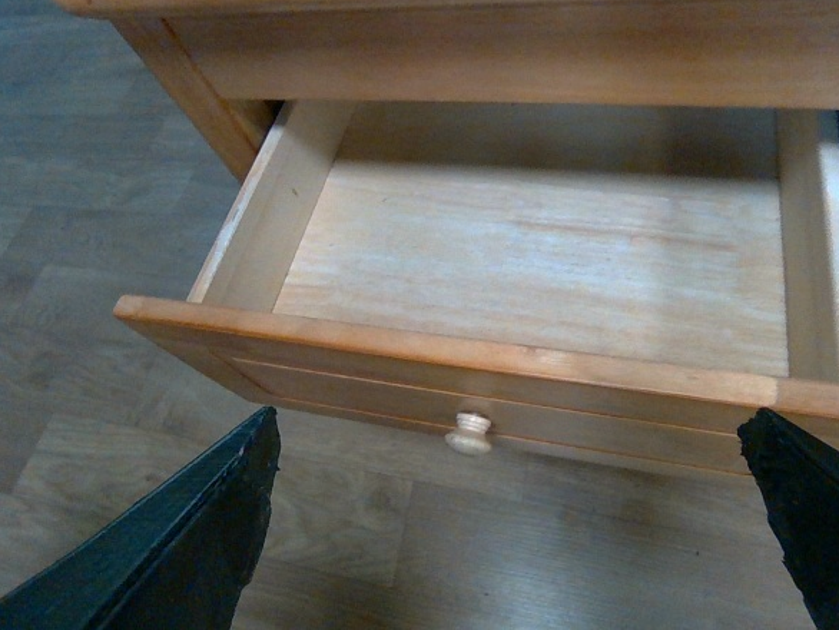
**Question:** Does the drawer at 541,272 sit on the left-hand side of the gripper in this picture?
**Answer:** No.

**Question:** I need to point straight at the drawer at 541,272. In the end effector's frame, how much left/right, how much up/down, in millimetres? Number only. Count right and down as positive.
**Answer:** (48, 108)

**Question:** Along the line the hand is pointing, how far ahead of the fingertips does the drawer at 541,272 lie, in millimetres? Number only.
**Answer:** 258

